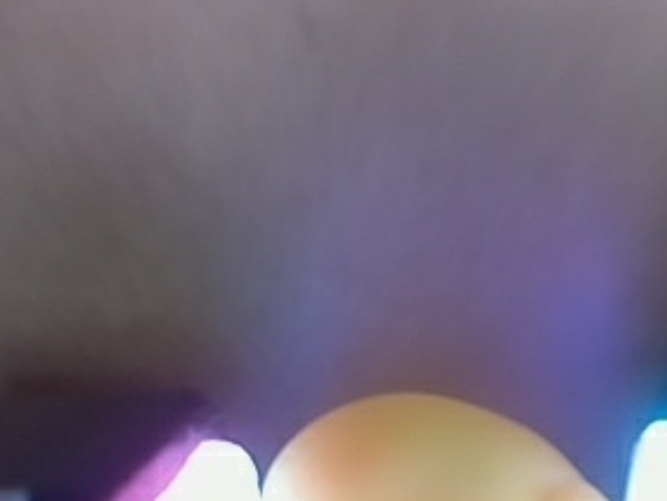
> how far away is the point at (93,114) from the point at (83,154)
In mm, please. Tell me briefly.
It comes to 4 mm.
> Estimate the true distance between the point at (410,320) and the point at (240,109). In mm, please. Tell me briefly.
I get 24 mm.
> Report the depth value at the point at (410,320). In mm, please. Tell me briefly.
Close to 72 mm.
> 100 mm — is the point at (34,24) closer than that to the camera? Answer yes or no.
yes
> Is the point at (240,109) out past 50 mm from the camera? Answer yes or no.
yes
